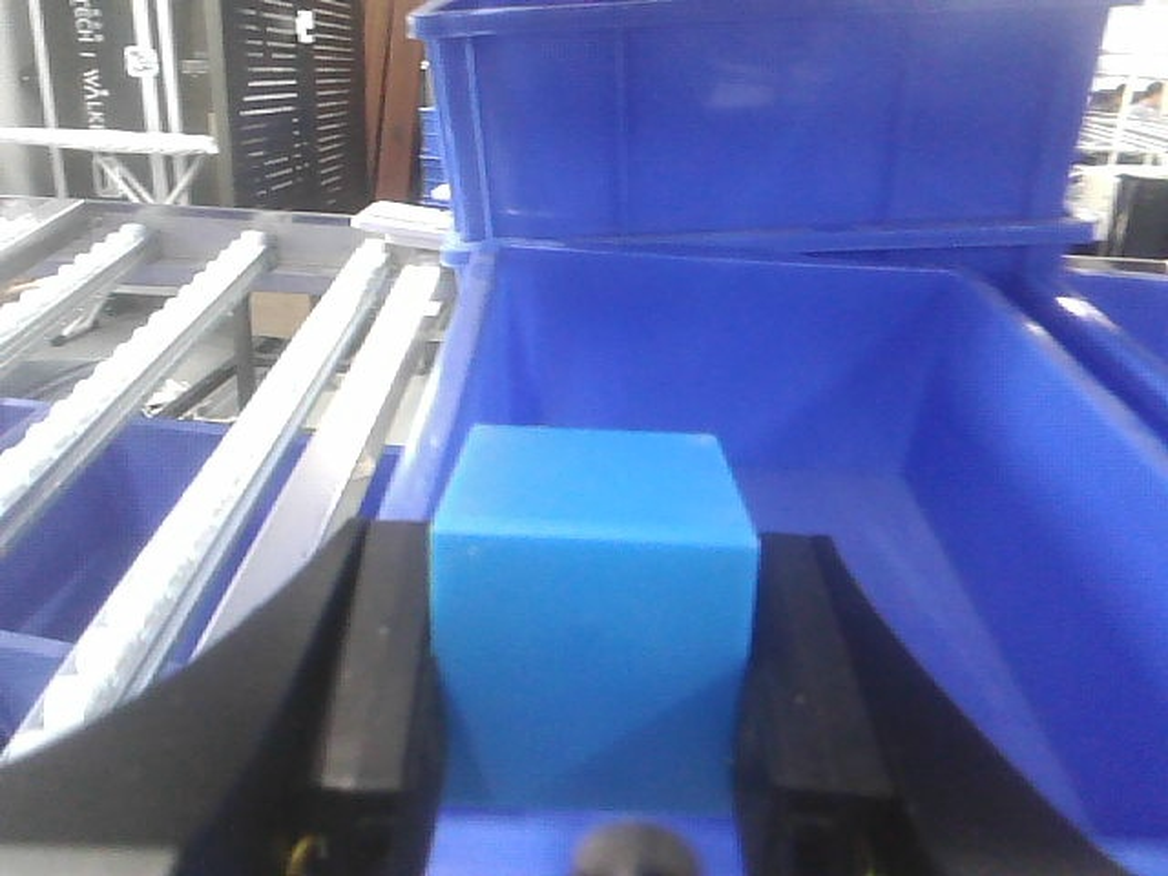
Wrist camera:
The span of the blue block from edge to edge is 1.3in.
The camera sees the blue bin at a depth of 23.9in.
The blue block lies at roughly 3.8in from the camera.
